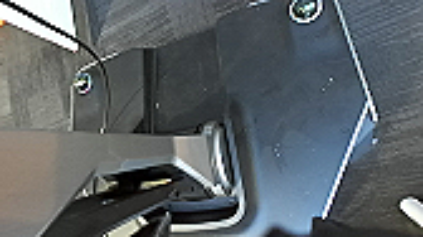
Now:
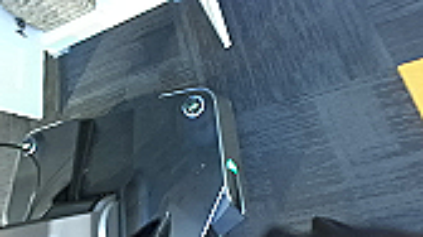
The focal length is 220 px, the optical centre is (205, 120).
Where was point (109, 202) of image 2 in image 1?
[216, 127]
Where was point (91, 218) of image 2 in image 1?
[206, 140]
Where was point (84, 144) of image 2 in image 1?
[151, 76]
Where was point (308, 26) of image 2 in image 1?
out of view
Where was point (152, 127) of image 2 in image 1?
[245, 42]
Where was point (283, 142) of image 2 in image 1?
[383, 70]
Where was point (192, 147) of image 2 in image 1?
[310, 59]
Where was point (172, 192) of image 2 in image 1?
[289, 116]
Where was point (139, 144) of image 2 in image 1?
[231, 65]
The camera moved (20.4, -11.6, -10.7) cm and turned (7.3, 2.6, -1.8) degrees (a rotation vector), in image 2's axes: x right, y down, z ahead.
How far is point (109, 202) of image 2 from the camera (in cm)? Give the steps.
In image 1: (216, 127)
Lens distortion: small
Corrected for the turn = (216, 127) rotated by (-7.3, -2.6, 1.8) degrees = (205, 155)
Shift in x = 205 − 109 = 96 px
Pixels from centre = 205 − 205 = 0 px
Depth = (focal length × move right − pixels from centre × move ahead) / shift = (220 × 20.4 − 0 × (-10.7)) / 96 = (4488 − 0) / 96 = 4488 / 96 = 46.8 cm
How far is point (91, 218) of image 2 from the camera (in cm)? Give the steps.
In image 1: (206, 140)
Lens distortion: small
Corrected for the turn = (206, 140) rotated by (-7.3, -2.6, 1.8) degrees = (195, 169)
Shift in x = 195 − 91 = 104 px
Pixels from centre = 195 − 205 = -10 px
Depth = (focal length × move right − pixels from centre × move ahead) / shift = (220 × 20.4 − (-10) × (-10.7)) / 104 = (4488 − 107) / 104 = 4381 / 104 = 42.1 cm
